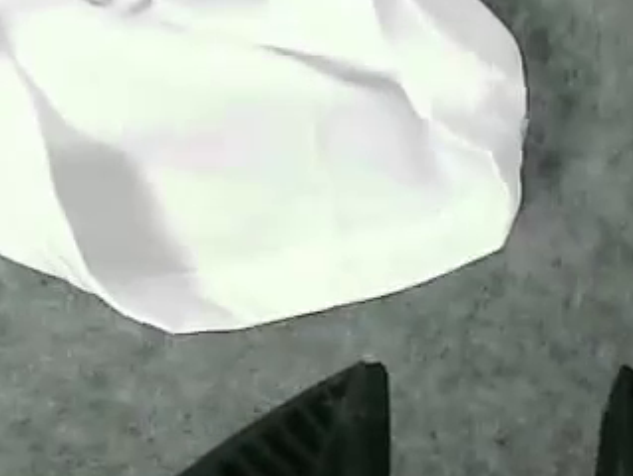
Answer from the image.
the surface at [491, 274] observed depth: 24 centimetres.
the surface at [183, 286] camera range: 23 centimetres.
the surface at [76, 240] distance from viewpoint: 23 centimetres.
the surface at [126, 278] distance to camera: 23 centimetres.
point-to-point distance the surface at [229, 252]–the surface at [76, 240]: 4 centimetres.
sensor-to-surface at [229, 252] distance: 23 centimetres.
depth to the surface at [614, 173]: 22 centimetres.
the surface at [217, 195] distance to camera: 23 centimetres.
